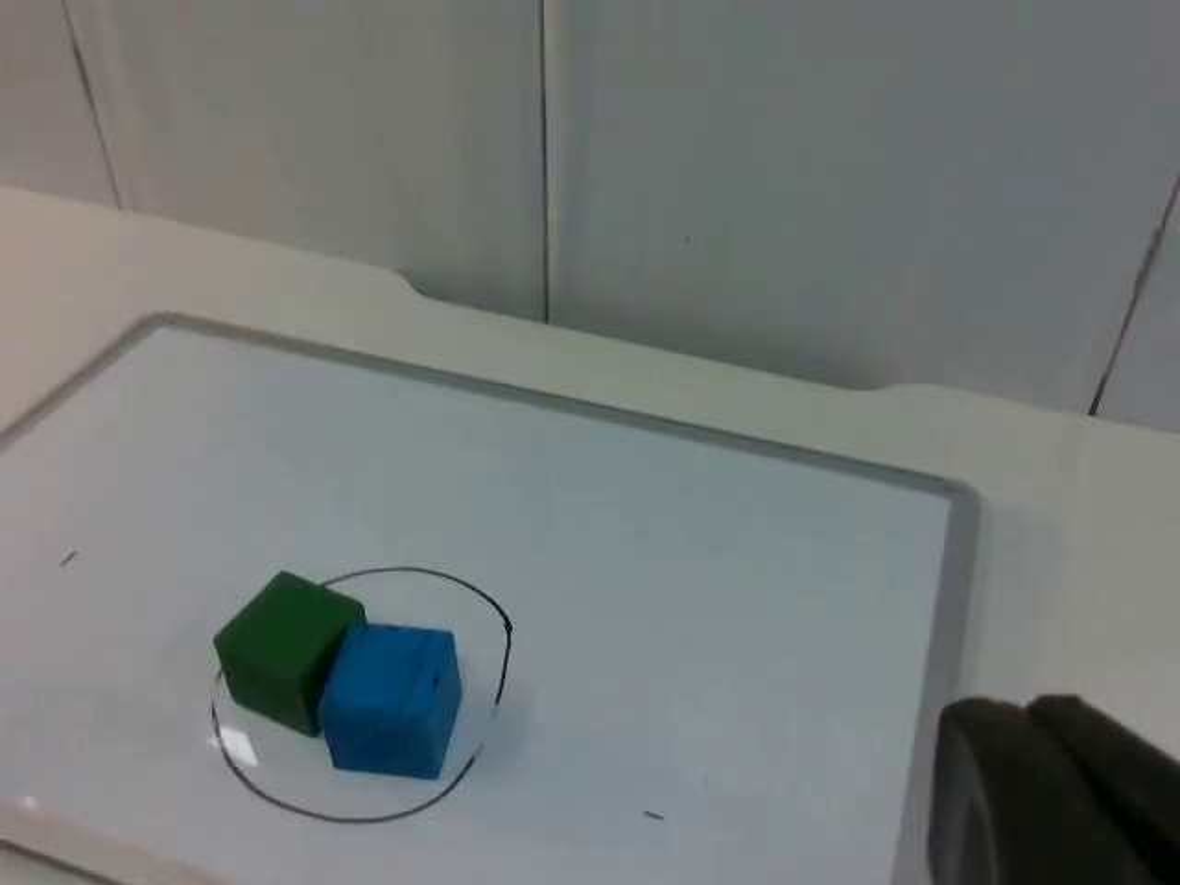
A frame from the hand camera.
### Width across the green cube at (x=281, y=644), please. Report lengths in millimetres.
52

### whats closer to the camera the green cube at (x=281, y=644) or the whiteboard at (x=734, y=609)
green cube

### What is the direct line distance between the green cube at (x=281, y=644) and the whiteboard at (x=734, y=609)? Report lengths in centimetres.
23.4

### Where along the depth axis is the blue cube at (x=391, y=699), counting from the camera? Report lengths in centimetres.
48.2

